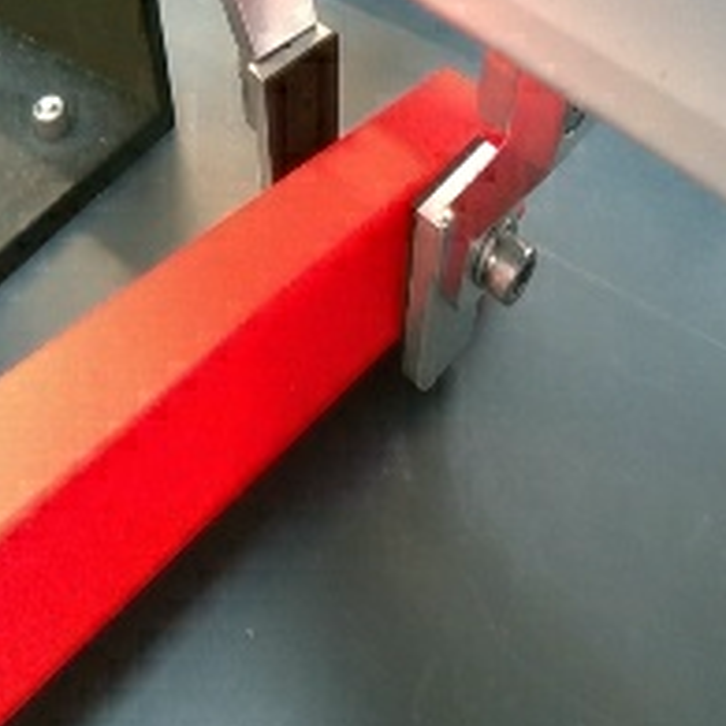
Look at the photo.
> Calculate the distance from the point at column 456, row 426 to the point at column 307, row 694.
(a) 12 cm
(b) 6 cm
(b) 6 cm
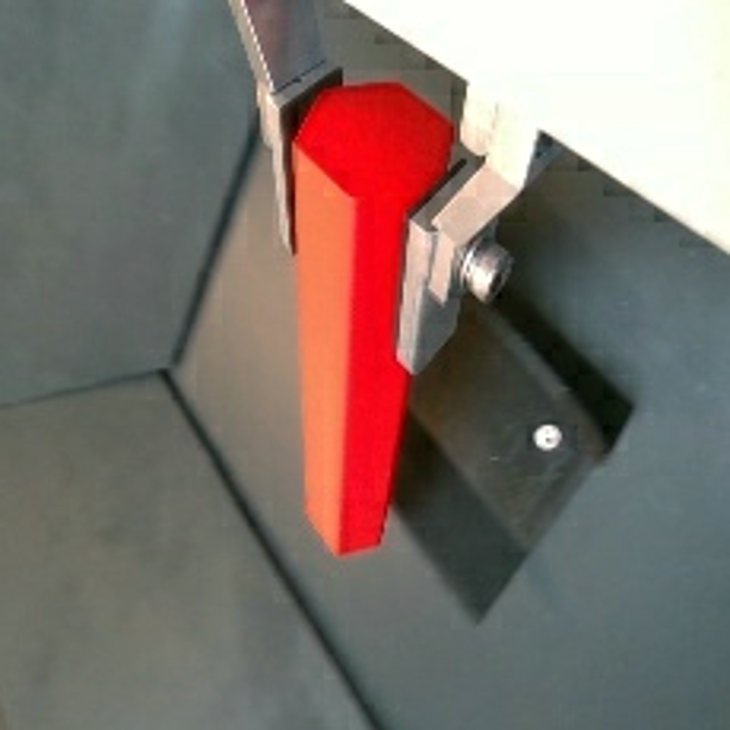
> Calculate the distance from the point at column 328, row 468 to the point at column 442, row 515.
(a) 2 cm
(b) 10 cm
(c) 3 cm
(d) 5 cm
(b) 10 cm
